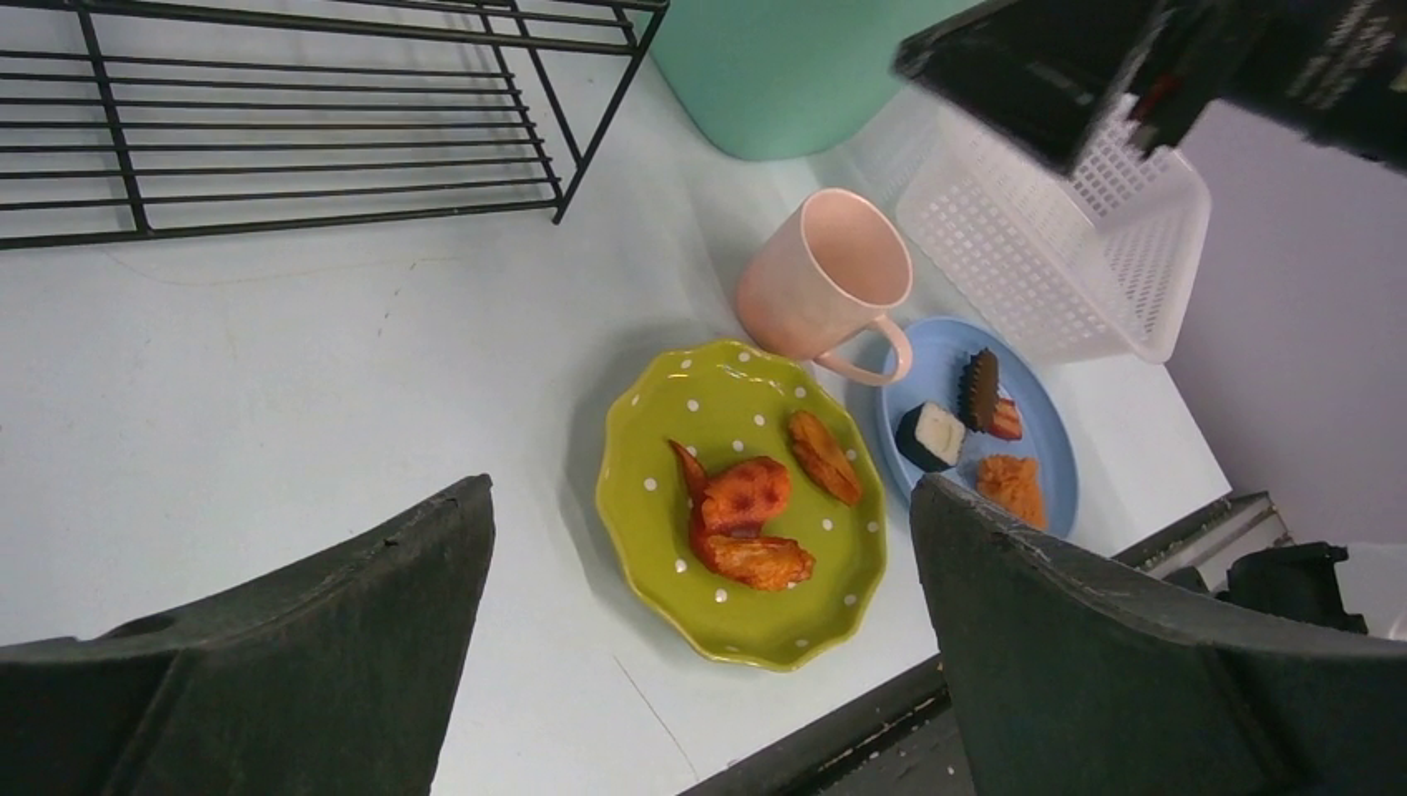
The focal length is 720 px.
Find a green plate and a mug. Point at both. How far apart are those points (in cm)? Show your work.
Green plate: at (715, 397), depth ≈ 44.7 cm
Mug: at (793, 302), depth ≈ 44.9 cm
Offset across the image ≈ 7.7 cm
Depth offset = 44.9 - 44.7 = 0.2 cm
Total distance = √(offset across the image² + depth offset²) = √(7.7² + 0.2²) = 7.7 cm
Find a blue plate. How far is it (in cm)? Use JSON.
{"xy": [944, 339], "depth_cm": 57.0}
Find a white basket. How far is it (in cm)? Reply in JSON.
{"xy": [1105, 223], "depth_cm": 78.4}
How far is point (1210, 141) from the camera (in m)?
0.742
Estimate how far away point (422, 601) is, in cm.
11.3
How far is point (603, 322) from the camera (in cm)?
44.1
